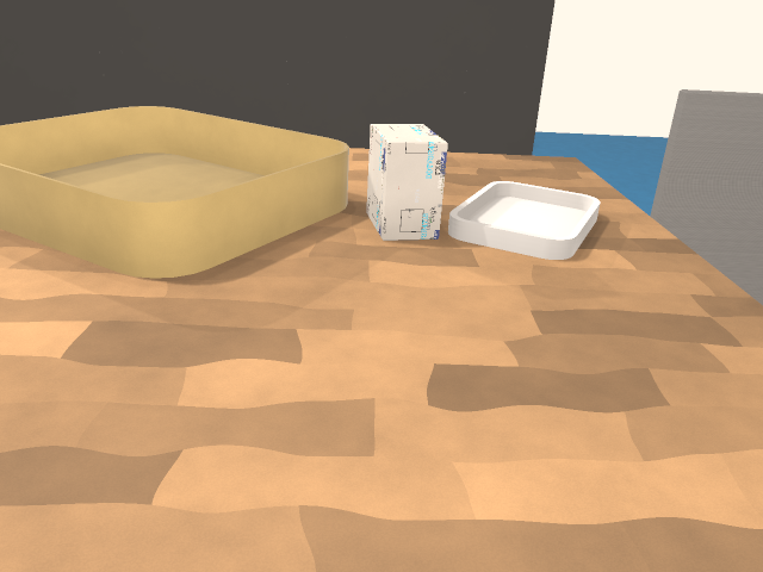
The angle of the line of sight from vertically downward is 65°.
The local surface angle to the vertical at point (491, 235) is 1°.
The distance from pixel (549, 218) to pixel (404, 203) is 153 millimetres.
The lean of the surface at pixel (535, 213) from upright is 90°.
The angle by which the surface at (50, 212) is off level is 90°.
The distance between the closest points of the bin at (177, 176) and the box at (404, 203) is 22 millimetres.
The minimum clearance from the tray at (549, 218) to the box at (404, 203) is 12 millimetres.
